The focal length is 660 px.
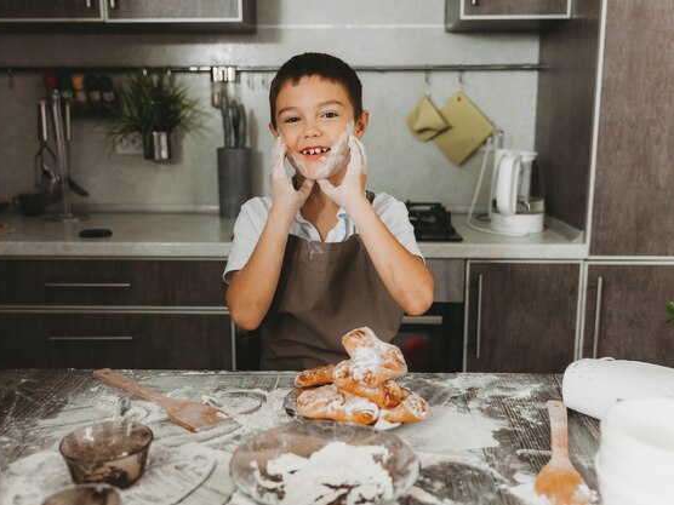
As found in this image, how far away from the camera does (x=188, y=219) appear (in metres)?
2.55

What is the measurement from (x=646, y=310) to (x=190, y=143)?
70.5 inches

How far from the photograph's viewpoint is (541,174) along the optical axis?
2.37 meters

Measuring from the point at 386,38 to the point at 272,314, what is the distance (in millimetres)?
1531

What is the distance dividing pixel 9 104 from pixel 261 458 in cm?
241

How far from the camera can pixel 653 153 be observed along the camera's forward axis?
2061 mm

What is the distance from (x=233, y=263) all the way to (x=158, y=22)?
3.89ft

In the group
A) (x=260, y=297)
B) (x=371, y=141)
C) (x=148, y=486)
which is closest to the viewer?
(x=148, y=486)

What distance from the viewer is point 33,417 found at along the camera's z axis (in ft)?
3.14

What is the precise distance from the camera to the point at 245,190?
2.56 metres

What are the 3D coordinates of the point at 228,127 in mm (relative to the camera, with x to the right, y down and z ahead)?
(-418, -480, 2547)

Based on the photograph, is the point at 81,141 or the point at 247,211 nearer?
the point at 247,211

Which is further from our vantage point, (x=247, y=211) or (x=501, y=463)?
(x=247, y=211)

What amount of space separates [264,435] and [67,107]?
2082mm

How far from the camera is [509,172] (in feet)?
7.39

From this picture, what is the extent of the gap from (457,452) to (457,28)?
2005mm

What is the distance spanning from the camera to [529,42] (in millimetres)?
2585

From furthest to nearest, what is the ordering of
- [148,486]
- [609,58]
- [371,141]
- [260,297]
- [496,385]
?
1. [371,141]
2. [609,58]
3. [260,297]
4. [496,385]
5. [148,486]

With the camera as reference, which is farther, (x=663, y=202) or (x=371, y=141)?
(x=371, y=141)

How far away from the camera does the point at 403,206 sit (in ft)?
5.22

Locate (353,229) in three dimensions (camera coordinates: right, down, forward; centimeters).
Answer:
(4, -5, 155)

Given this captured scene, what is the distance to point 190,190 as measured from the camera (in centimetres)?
272

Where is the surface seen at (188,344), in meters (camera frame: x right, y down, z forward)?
(-0.49, 0.30, 2.18)
